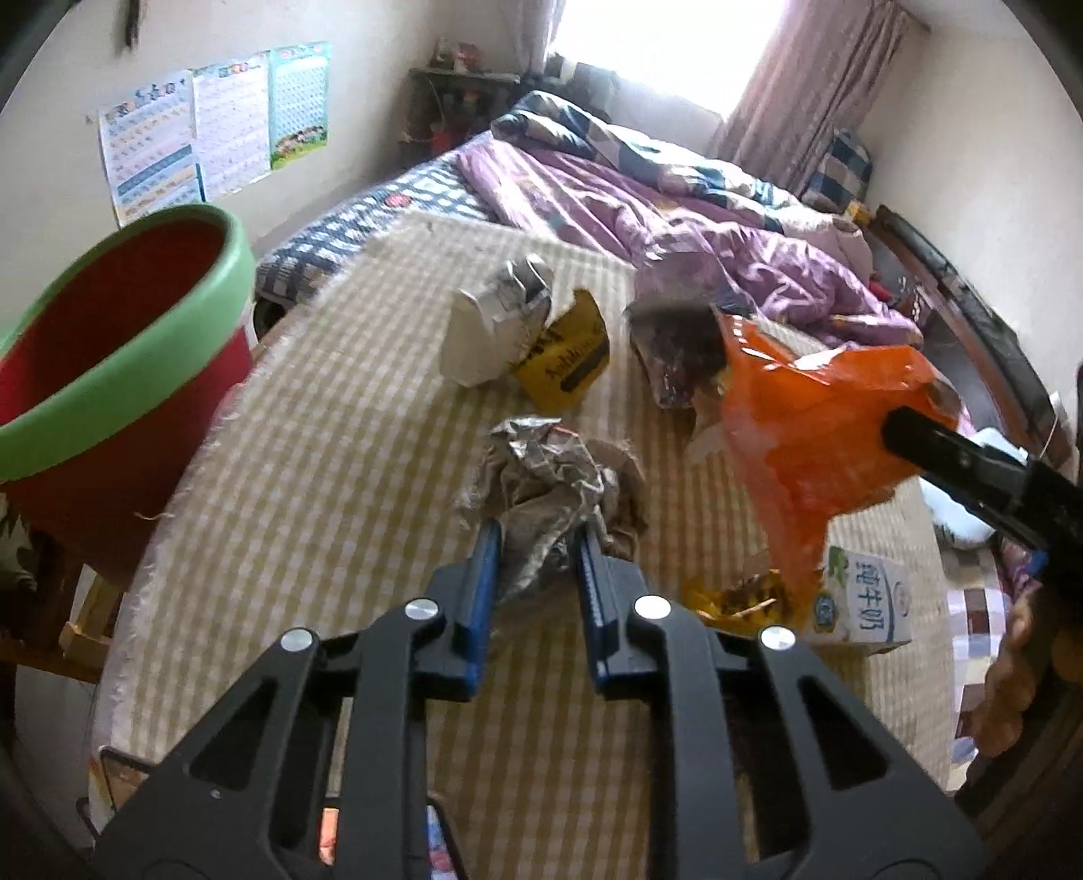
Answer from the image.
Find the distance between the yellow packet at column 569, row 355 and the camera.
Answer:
Estimated at 0.21 m.
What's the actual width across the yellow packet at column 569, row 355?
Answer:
Somewhere near 0.04 m.
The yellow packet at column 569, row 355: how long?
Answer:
Around 0.06 m long.
